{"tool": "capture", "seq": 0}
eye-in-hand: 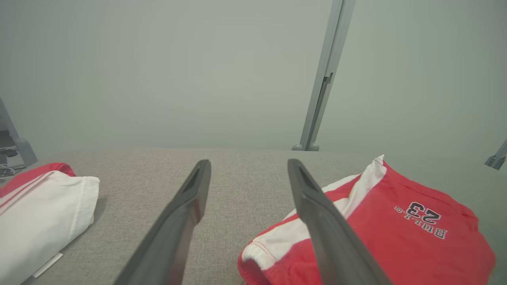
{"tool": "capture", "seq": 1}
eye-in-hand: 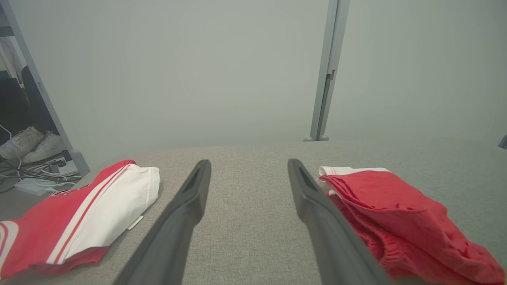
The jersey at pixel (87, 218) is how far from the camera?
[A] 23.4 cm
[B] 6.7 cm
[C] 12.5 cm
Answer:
A
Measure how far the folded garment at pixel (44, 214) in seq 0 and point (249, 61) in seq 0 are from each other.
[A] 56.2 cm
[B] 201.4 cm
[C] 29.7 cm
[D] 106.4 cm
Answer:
A
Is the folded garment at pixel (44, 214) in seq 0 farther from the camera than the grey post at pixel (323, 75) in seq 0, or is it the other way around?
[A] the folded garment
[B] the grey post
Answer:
B
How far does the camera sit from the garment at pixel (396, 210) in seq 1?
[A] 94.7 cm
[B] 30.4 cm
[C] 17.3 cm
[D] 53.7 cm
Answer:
C
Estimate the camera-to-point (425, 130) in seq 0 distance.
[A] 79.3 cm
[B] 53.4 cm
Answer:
A
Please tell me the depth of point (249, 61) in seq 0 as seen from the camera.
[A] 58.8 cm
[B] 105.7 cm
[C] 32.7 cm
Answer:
A
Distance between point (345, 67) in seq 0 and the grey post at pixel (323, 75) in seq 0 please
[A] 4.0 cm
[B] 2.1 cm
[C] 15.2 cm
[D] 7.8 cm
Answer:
D
